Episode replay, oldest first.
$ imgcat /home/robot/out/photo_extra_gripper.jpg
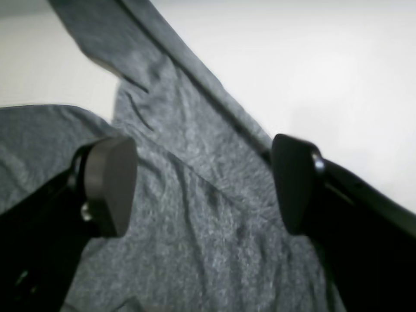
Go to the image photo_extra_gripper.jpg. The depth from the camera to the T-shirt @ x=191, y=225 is 24.0 cm.
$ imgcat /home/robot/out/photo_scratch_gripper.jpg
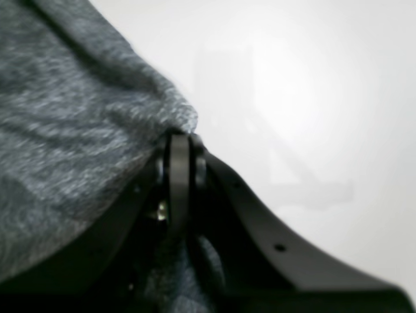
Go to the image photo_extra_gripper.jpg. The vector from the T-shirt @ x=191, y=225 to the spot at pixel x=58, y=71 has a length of 29.1 cm.
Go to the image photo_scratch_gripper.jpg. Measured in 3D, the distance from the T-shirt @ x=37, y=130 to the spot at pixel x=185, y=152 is 8.0 cm.
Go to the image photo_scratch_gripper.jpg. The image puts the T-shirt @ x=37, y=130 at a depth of 11.4 cm.
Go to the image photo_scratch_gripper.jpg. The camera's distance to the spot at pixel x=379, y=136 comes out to 15.5 cm.
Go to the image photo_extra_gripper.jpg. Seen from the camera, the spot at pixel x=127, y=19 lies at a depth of 32.1 cm.
